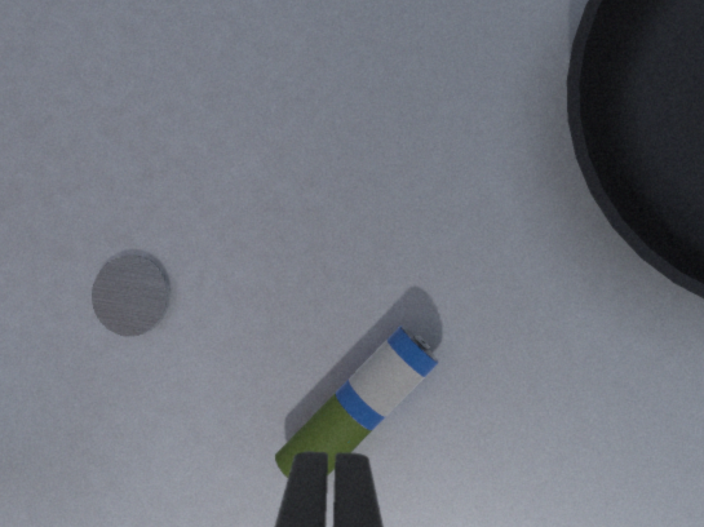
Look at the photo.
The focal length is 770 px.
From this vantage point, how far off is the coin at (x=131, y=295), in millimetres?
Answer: Roughly 228 millimetres
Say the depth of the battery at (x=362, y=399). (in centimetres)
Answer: Roughly 20.2 centimetres
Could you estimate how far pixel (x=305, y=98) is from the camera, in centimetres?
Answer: Roughly 22.4 centimetres
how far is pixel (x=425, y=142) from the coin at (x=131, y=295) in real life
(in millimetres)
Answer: Roughly 97 millimetres
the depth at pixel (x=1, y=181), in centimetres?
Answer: Roughly 24.0 centimetres
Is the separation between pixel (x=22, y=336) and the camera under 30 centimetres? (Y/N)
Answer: Y
